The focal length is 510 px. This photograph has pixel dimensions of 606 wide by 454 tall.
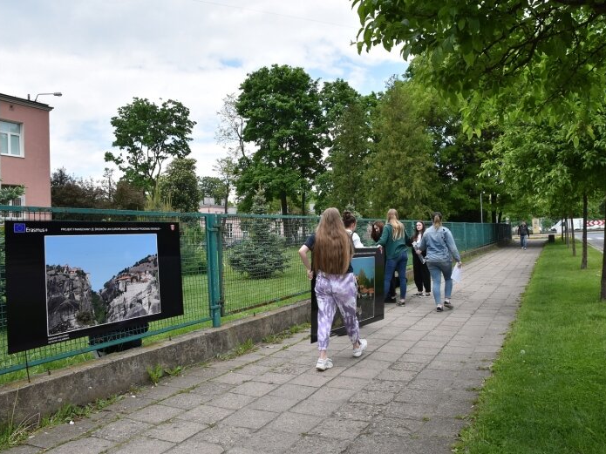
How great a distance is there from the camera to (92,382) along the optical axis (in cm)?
448

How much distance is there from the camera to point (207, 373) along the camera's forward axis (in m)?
5.51

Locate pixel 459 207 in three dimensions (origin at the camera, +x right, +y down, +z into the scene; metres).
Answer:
(13.11, -1.60, 42.63)

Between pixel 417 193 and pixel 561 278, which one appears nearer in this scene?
pixel 561 278

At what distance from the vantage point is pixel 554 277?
14.3 m

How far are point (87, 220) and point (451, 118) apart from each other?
40.6 m

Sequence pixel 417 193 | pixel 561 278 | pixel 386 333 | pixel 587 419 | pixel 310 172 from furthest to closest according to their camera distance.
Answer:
1. pixel 310 172
2. pixel 417 193
3. pixel 561 278
4. pixel 386 333
5. pixel 587 419

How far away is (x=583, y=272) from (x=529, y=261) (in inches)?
313

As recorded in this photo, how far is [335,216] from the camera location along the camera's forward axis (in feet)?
18.9

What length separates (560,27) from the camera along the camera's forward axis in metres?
3.64

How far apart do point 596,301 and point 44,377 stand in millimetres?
9196

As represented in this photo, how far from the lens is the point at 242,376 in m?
5.43

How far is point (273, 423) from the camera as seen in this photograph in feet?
13.3

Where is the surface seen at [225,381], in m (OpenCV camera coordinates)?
(-0.80, 1.59, 5.25)

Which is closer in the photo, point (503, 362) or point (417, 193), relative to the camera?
point (503, 362)

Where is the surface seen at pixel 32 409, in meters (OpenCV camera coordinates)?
(-2.09, 1.41, 3.94)

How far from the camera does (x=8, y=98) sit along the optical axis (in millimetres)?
24358

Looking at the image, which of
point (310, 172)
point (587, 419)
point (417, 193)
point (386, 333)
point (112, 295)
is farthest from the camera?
point (310, 172)

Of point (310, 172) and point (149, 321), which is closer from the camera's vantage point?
point (149, 321)

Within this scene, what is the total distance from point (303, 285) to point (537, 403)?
204 inches

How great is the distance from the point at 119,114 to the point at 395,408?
53.4 metres

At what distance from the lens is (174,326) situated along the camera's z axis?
5746 millimetres

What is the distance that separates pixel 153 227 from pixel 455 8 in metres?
3.72
